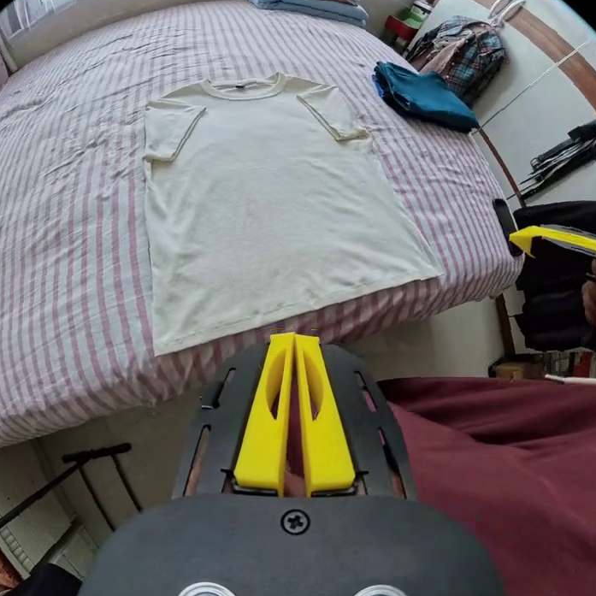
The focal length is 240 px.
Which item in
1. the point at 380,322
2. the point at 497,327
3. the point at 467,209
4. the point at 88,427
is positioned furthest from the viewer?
the point at 497,327

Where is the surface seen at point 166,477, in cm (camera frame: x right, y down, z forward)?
(-58.4, 77.1, 76.4)

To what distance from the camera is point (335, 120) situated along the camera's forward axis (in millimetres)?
549

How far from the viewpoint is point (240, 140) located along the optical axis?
0.47m

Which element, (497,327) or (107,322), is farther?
(497,327)

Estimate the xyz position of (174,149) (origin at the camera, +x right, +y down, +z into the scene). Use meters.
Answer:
(-0.252, -0.325, 0.423)

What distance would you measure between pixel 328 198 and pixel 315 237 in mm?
102

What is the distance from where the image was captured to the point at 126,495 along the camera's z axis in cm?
67.9

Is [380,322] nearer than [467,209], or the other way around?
[380,322]

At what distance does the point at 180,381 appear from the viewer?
38.1 cm

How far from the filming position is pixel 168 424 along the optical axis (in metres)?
0.84

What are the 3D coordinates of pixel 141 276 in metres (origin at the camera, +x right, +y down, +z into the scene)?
(-0.273, -0.046, 0.372)

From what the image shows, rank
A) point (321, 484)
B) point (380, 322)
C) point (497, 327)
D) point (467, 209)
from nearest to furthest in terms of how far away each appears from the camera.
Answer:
point (321, 484), point (380, 322), point (467, 209), point (497, 327)

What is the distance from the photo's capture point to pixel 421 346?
125.1cm

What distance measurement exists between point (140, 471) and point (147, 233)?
1.03 metres

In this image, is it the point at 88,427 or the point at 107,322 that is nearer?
the point at 107,322

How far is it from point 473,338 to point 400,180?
1.34 meters

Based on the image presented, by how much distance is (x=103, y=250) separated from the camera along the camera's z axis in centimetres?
36.4

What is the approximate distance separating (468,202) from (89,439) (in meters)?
1.74

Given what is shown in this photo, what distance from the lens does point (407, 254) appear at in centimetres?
48.9

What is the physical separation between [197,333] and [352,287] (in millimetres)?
279

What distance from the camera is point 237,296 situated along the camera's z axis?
1.278 feet

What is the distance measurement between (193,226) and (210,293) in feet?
0.43
